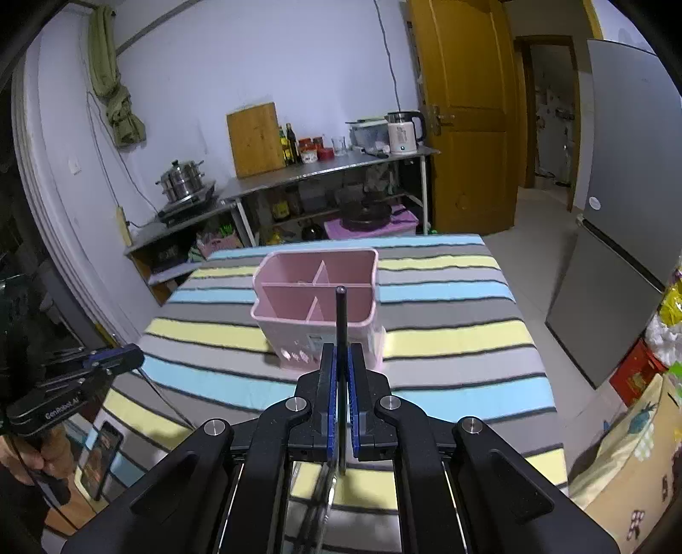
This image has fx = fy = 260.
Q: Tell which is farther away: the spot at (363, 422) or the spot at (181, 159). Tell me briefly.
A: Looks like the spot at (181, 159).
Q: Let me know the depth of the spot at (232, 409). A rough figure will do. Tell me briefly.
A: 0.32 m or so.
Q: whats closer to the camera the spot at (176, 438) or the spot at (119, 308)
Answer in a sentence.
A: I'd say the spot at (176, 438).
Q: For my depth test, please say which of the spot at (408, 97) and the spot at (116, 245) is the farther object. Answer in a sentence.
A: The spot at (408, 97), it's more distant.
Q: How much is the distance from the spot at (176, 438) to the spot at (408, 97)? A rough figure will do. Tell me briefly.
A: Approximately 2.03 m.
